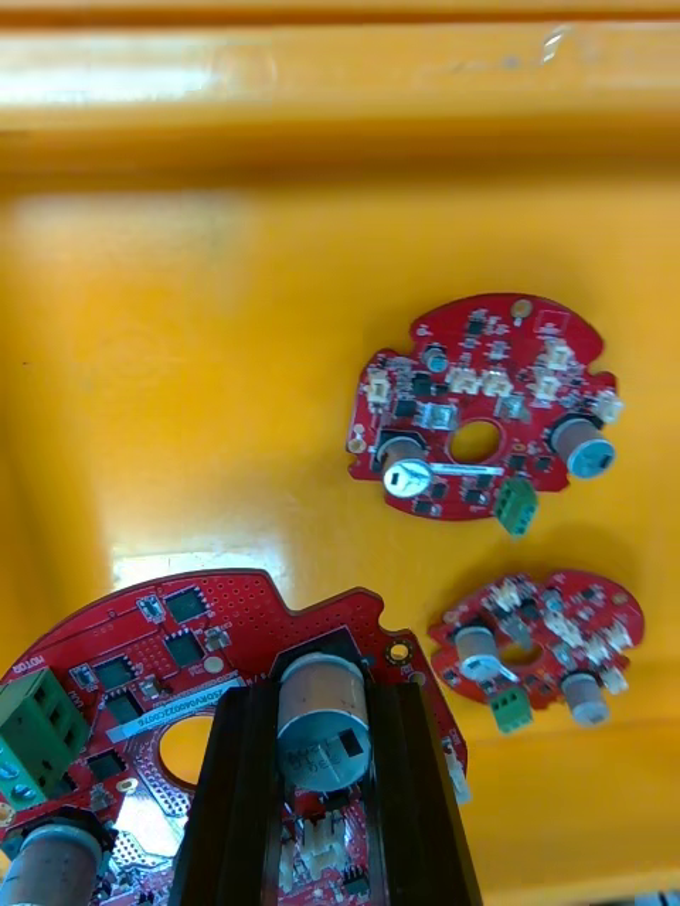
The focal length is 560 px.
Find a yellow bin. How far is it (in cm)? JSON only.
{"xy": [197, 265], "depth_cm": 17.0}
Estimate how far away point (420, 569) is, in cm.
22.9
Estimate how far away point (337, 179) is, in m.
0.163
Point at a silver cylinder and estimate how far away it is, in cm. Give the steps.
Location: (581, 448)
Edge pixels: (565, 422), (601, 473)
Apparent span = √((601 - 565)² + (473 - 422)²) = 62 px
Actual span ≈ 2.1 cm
Depth = focal length × actual span / apparent span = 560 × 2.1 / 62 = 19.0 cm
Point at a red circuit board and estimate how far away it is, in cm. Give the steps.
Location: (503, 370)
Edge pixels: (350, 452), (589, 366)
Apparent span = √((589 - 350)² + (452 - 366)²) = 254 px
Actual span ≈ 8.5 cm
Depth = focal length × actual span / apparent span = 560 × 8.5 / 254 = 18.7 cm
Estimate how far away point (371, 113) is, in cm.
15.6
